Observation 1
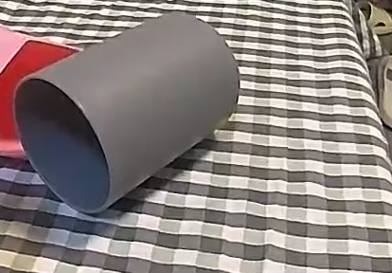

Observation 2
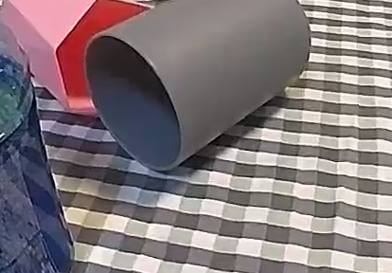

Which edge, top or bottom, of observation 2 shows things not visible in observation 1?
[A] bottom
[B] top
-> A
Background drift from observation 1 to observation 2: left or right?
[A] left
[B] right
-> B
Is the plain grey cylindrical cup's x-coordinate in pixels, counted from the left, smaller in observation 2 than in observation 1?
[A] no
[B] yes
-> A
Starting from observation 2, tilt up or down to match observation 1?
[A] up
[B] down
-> A
